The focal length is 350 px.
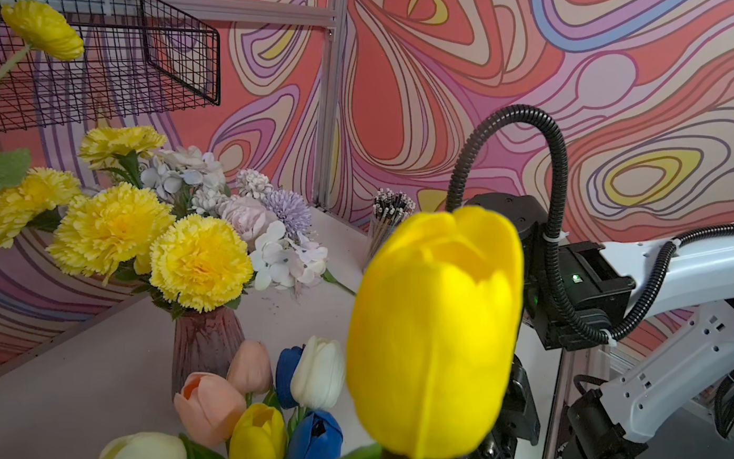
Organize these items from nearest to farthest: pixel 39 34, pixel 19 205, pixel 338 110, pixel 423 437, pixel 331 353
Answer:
pixel 423 437 → pixel 331 353 → pixel 39 34 → pixel 19 205 → pixel 338 110

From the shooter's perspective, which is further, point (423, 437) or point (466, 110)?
point (466, 110)

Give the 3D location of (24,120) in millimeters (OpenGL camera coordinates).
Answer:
(-428, 131, -507)

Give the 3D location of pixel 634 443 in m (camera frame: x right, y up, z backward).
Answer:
(0.351, -0.263, -0.426)

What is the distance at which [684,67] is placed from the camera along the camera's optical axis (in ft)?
1.569

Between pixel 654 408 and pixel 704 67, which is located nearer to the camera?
pixel 654 408

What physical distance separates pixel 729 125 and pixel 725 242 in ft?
1.069

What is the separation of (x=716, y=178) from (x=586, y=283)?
0.459 meters

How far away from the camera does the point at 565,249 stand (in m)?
0.324

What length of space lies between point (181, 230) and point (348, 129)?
67.4 cm

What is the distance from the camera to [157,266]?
0.936 ft

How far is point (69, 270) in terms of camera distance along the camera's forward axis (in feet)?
0.953

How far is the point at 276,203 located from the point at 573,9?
1.831ft

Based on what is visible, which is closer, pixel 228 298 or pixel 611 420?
pixel 228 298

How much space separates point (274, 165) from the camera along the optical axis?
883 millimetres

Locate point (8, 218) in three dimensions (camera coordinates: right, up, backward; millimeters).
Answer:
(-270, 9, -310)

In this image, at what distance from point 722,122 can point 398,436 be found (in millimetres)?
712

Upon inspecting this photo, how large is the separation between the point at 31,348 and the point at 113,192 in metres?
0.466

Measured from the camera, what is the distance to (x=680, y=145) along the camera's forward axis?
51.7 centimetres

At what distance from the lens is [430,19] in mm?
685

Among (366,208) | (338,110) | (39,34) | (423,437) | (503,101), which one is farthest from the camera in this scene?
(366,208)

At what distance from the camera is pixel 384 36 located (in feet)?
2.489

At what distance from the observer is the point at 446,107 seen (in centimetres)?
73.4
